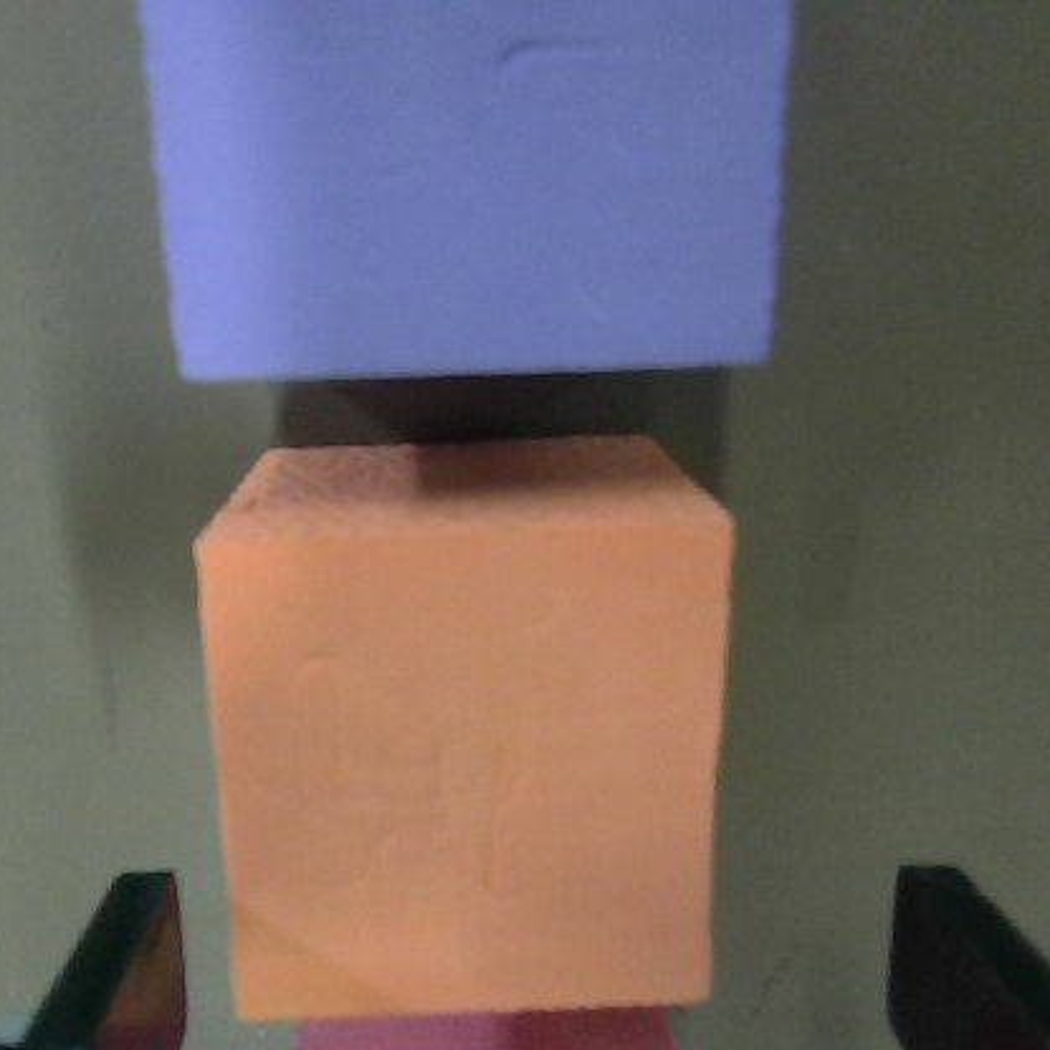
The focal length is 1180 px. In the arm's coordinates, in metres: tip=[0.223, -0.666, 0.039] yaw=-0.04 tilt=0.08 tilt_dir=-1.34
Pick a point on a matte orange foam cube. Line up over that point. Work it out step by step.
Matte orange foam cube: pixel (466, 643)
Going straight down, the gripper lands at: (535, 890)
Gap right in the image ≈ -0.010 m
Gap up in the image ≈ 0.042 m
Image right, in the arm's axes = (cos(yaw), sin(yaw)) = (cos(-0.04), sin(-0.04)) = (0.999, -0.040)
Image up, in the arm's axes = (-sin(yaw), cos(yaw)) = (0.040, 0.999)
Move = gap right × image right + gap up × image up = -0.010 × (0.999, -0.040) + 0.042 × (0.040, 0.999) = (-0.008, 0.042) m
Goal = tip + move = (0.223, -0.666) + (-0.008, 0.042) = (0.215, -0.624) m
Length of the move = √((-0.008)² + 0.042²) = 0.043 m
Lined up already (within 0.02 m)? 0.043 ≥ 0.02, so no
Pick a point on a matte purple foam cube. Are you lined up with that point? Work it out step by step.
Matte purple foam cube: pixel (416, 188)
Going straight down, the gripper lands at: (535, 890)
Gap right in the image ≈ -0.014 m
Gap up in the image ≈ 0.089 m
Image right, in the arm's axes = (cos(yaw), sin(yaw)) = (cos(-0.04), sin(-0.04)) = (0.999, -0.040)
Image up, in the arm's axes = (-sin(yaw), cos(yaw)) = (0.040, 0.999)
Move = gap right × image right + gap up × image up = -0.014 × (0.999, -0.040) + 0.089 × (0.040, 0.999) = (-0.010, 0.089) m
Goal = tip + move = (0.223, -0.666) + (-0.010, 0.089) = (0.213, -0.577) m
Length of the move = √((-0.010)² + 0.089²) = 0.090 m
Lined up (within 0.02 m)? 0.090 ≥ 0.02, so no
